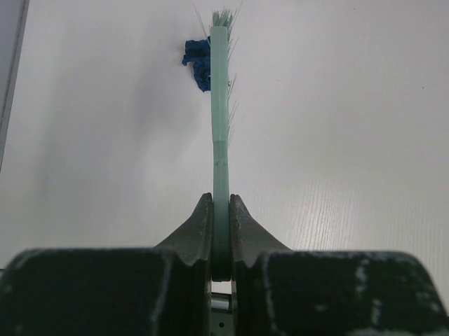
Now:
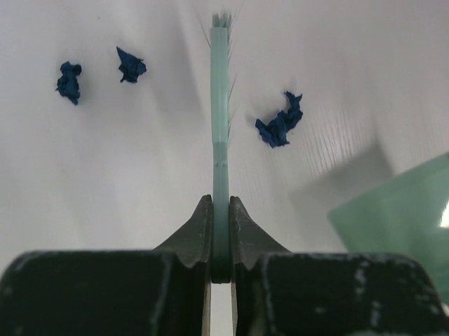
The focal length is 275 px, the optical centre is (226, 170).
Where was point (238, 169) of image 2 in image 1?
[366, 100]
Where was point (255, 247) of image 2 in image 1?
on the gripper
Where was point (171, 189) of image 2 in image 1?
[295, 94]
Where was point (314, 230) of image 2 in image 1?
[416, 186]
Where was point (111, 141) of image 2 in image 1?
[257, 27]
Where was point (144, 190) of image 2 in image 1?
[268, 85]
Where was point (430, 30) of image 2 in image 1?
out of view
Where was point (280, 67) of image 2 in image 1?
[432, 27]
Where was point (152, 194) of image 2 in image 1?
[274, 92]
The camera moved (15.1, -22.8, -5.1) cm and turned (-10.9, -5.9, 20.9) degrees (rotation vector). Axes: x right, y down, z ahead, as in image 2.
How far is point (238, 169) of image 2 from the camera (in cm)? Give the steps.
In image 1: (366, 100)
Lens distortion: small
Corrected for the turn = (366, 100) rotated by (10.9, 5.9, -20.9) degrees = (368, -24)
Disparity in y = -24 - 169 = -193 px
Pixels from centre = -24 - 170 = -194 px
Depth = (focal length × move down - pixels from centre × move ahead) / disparity = (275 × (-22.8) - (-194) × (-5.1)) / (-193) = (-6270 - 989.4) / (-193) = -7259.4 / (-193) = 37.6 cm
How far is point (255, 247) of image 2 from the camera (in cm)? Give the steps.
In image 1: it moves with the camera, so can't triangulate
Depth by eye ≈ 8.6 cm
